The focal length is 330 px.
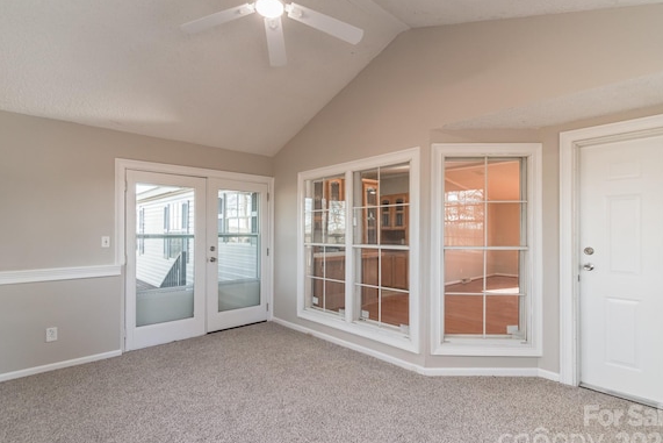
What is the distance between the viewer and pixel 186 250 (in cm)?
397

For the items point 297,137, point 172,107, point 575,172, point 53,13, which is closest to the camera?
point 53,13

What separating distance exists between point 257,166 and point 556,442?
13.4ft

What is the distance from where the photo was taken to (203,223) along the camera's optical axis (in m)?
4.07

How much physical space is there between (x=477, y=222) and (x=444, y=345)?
1.14m

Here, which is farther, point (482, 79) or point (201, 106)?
point (201, 106)

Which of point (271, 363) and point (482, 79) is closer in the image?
point (482, 79)

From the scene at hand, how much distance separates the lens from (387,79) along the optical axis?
330 cm

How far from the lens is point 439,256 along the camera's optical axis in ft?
9.73

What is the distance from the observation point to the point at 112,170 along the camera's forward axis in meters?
3.45

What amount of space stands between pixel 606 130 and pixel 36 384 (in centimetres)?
503

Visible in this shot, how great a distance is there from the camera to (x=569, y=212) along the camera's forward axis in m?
2.73

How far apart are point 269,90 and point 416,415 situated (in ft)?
10.5

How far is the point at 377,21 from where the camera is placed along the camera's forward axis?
294cm

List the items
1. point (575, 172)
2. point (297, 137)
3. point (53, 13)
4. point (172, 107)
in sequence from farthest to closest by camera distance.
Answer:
point (297, 137), point (172, 107), point (575, 172), point (53, 13)

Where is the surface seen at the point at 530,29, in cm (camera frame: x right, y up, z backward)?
(143, 138, -242)

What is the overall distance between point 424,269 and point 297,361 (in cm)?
153

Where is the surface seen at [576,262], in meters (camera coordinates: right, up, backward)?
(2.03, -0.34, -2.74)

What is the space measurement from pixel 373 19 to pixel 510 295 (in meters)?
2.74

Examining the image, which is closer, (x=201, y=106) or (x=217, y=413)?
(x=217, y=413)

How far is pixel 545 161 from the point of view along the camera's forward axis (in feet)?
9.34

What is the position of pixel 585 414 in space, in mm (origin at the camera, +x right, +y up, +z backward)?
(1763, -1338, -2289)

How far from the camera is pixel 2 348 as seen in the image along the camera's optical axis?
9.37 ft
